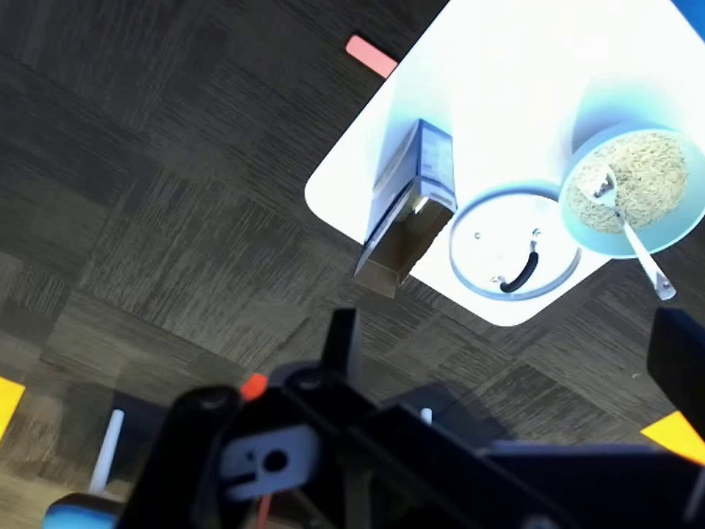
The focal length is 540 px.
Give me the difference in range between the surface at 634,325 and the surface at 411,167, the first being farther. 1.03 metres
Calculate the distance from the surface at 572,276 to the surface at 568,95. 0.23 metres
What's the camera depth reading for the surface at 572,276? 0.66 metres
The surface at 568,95 is how far from the camera? 0.54 metres
Could you estimate how far the surface at 507,339 is from the camera? 1.61 metres
I'd like to know the distance between the surface at 234,245 and the surface at 411,167. 1.08 metres
What depth would a depth sensor at the camera report for the surface at 66,283? 1.69 metres
